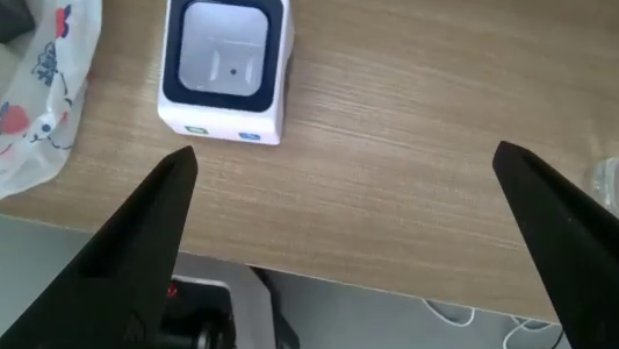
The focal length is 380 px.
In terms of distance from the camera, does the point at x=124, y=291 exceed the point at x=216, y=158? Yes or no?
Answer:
no
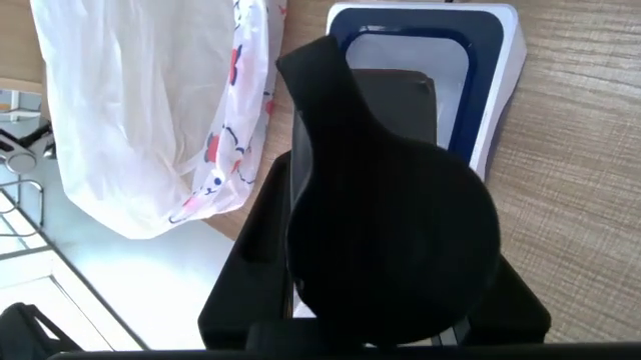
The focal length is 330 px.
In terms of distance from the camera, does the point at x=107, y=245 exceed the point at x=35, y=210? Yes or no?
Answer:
no
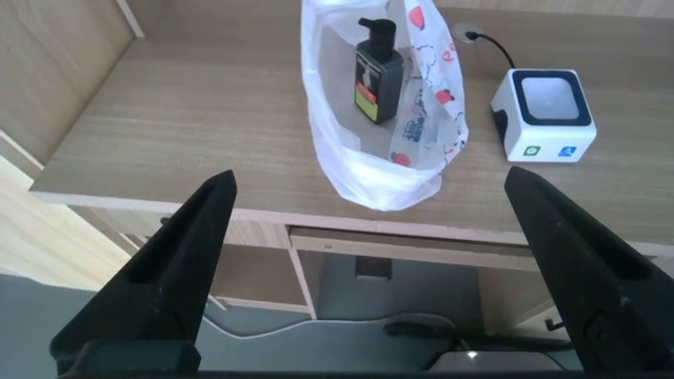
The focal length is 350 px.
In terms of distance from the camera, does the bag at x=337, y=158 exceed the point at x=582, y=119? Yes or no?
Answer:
no
